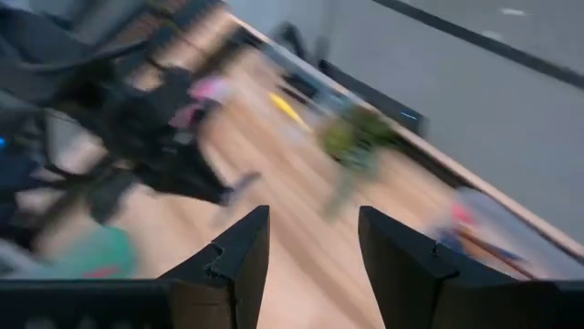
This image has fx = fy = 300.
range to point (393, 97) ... 5 feet
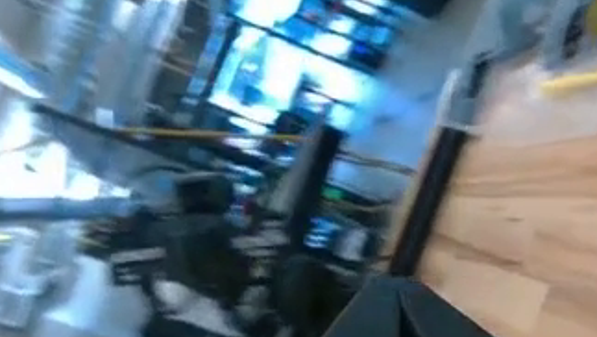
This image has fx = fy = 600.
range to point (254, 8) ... 17 feet
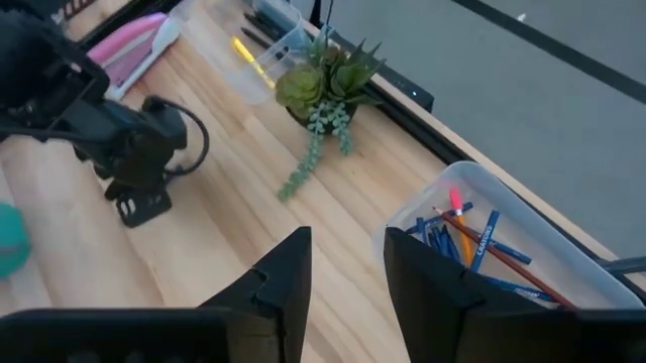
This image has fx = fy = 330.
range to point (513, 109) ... 4 feet
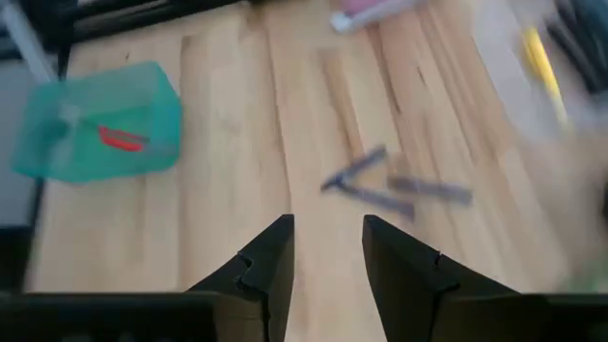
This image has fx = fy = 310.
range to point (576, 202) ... 1 foot
